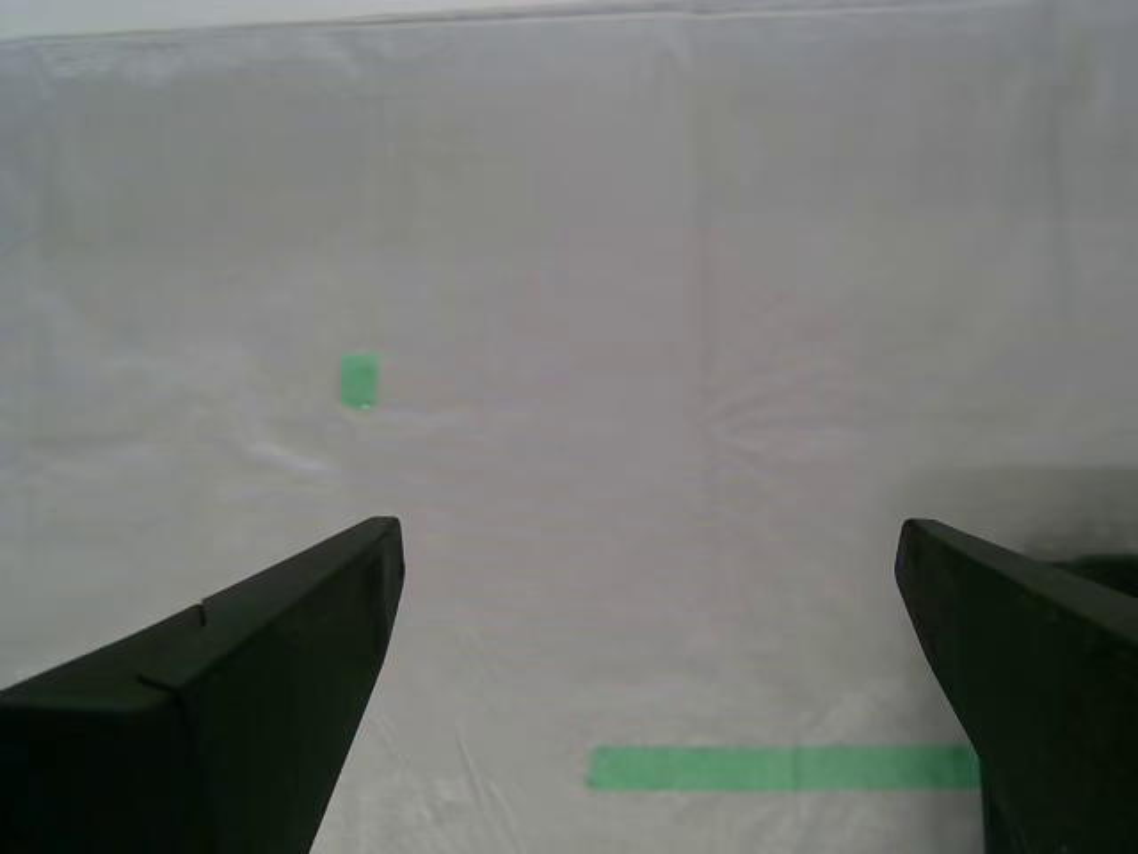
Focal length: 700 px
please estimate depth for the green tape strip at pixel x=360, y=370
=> approximately 349 mm
